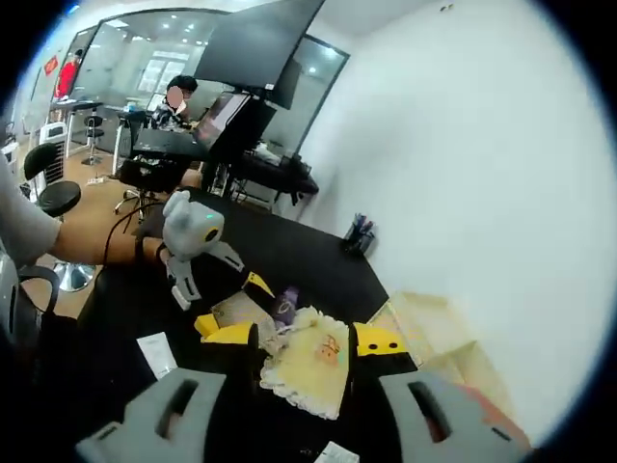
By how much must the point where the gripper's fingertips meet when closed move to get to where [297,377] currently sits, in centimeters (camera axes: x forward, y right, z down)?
(10.4, -2.3, 15.0)

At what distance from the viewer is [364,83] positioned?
1.16 meters

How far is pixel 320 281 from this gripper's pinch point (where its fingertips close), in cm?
37.0

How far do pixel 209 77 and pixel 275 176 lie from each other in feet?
2.48

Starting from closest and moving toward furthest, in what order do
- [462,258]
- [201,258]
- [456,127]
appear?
[201,258] → [462,258] → [456,127]

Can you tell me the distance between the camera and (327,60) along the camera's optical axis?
69.13 inches

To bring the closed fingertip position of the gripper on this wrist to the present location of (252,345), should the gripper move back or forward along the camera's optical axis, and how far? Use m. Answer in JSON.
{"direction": "back", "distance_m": 0.046}

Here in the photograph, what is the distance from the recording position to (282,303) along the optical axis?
33.7cm

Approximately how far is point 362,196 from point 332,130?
2.907ft

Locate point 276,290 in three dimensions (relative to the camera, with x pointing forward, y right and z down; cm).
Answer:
(39.6, -6.0, 12.1)

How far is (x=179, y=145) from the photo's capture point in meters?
0.54

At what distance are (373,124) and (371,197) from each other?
0.45 metres

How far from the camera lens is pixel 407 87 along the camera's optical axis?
71.5 centimetres

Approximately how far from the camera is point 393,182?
0.70 metres

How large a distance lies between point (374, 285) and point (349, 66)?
2232mm

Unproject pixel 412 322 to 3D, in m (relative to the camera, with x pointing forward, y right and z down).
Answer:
(0.255, 0.160, 0.138)

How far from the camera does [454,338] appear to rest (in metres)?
0.24

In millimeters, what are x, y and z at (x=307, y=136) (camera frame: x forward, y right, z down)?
(2190, 14, -1093)

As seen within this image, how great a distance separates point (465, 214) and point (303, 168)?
111.4 centimetres

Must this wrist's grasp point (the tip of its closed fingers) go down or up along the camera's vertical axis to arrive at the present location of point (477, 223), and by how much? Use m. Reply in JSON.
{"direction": "up", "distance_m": 0.073}

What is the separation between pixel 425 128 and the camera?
58.3 centimetres

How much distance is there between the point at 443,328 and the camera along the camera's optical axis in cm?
25.8

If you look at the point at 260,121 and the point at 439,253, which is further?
the point at 260,121

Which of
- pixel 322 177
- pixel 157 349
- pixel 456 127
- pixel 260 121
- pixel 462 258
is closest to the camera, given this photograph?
pixel 157 349

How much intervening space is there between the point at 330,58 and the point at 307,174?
1680mm

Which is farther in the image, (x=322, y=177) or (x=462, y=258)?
(x=322, y=177)

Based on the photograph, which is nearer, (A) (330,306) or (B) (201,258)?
(B) (201,258)
